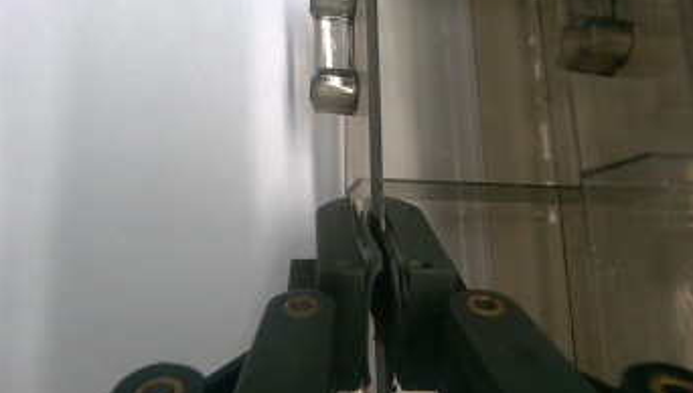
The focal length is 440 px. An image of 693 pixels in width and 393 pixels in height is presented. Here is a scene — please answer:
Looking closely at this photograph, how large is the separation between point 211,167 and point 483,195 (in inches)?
3.11

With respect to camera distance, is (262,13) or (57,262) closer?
(57,262)

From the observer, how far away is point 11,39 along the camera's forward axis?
0.120 m

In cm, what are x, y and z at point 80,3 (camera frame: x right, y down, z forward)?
(-7.8, -5.6, 12.6)

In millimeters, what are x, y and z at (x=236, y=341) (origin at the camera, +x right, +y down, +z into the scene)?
(-30, 40, 118)

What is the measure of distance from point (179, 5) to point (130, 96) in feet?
0.104

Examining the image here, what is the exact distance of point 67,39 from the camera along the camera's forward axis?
123 mm

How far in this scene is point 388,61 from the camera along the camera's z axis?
133 mm

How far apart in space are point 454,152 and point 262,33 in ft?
0.224

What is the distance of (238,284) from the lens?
0.395 feet

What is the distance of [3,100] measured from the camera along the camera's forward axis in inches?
4.62

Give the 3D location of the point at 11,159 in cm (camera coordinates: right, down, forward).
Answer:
(-9.1, -1.0, 11.6)

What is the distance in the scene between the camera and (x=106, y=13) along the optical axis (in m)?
0.127

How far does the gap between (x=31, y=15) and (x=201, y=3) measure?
4.8 centimetres

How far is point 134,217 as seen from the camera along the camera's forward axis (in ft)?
0.390

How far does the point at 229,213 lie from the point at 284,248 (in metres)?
0.018

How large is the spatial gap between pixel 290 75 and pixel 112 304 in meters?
0.082

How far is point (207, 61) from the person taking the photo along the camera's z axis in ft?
0.426

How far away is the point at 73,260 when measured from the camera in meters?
0.115
